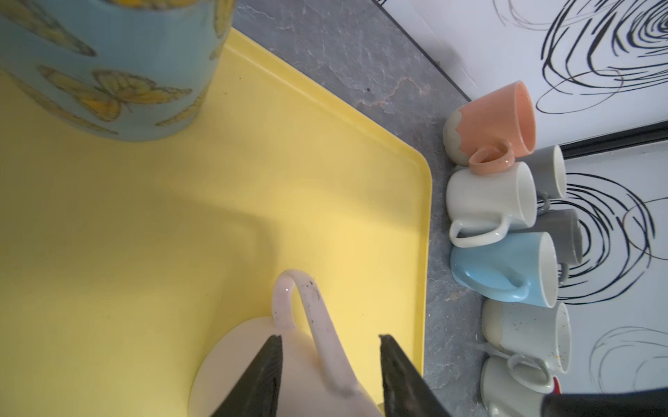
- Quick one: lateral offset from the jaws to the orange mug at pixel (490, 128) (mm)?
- 209 mm right
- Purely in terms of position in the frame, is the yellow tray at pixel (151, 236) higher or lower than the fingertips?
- higher
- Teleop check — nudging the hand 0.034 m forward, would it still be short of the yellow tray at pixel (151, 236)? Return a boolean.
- true
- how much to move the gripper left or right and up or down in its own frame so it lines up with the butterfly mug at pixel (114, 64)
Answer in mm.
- 65 mm left, then 94 mm up
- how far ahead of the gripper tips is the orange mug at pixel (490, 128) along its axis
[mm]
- 250 mm
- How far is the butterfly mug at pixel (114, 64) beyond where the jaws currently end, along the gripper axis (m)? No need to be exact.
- 0.02 m
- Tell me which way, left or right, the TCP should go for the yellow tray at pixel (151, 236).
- left
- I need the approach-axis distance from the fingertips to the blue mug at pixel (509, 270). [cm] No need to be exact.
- 15 cm
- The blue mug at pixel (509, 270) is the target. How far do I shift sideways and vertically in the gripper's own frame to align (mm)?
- 210 mm right, then 91 mm down
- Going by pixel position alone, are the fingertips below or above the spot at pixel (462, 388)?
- above
